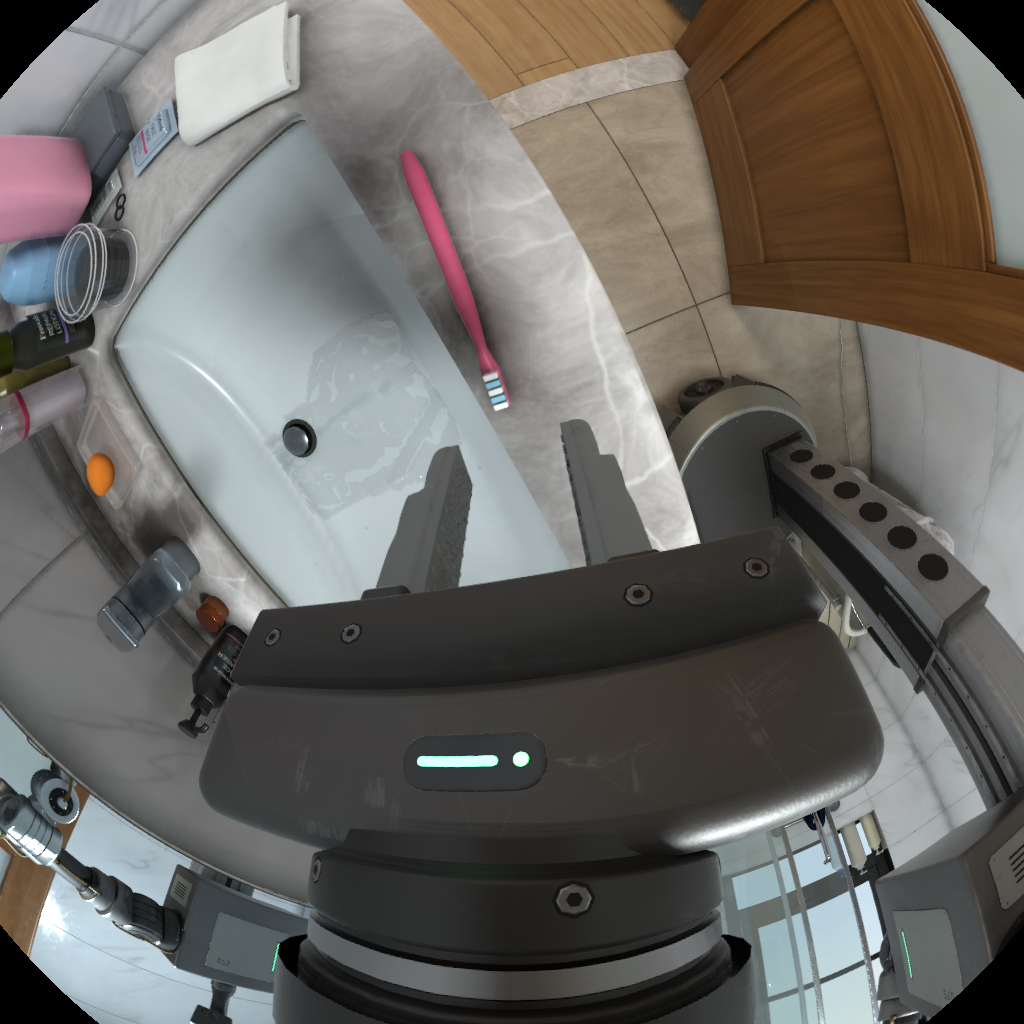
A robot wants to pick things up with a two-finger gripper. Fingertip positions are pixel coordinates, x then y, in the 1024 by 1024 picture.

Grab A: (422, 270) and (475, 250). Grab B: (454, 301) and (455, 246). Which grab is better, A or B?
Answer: A

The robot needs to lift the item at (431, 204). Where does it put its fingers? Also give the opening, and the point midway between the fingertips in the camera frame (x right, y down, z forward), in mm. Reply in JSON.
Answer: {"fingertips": [[428, 284], [482, 263]], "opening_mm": 35, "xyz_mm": [-34, -143, 206]}

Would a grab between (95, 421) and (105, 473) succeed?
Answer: No

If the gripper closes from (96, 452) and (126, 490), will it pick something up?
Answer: Yes

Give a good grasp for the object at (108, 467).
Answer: [[105, 440], [116, 491]]

